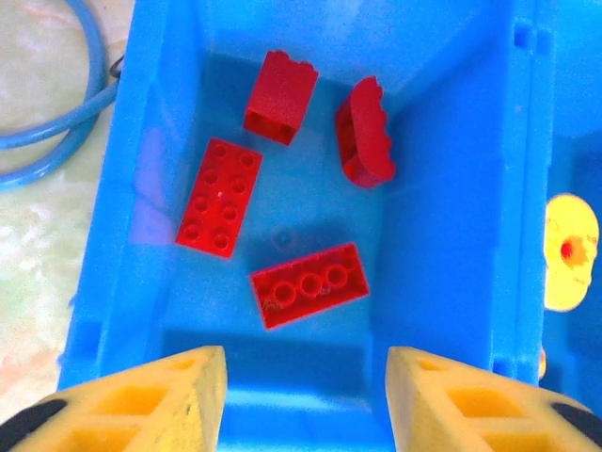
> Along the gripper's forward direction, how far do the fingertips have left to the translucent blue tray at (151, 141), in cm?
5.9
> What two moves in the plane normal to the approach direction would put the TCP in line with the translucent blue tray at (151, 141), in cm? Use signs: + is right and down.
(-5.5, -3.5)
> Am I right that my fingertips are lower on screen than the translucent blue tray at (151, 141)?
yes
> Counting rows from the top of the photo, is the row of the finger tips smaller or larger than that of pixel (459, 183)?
larger
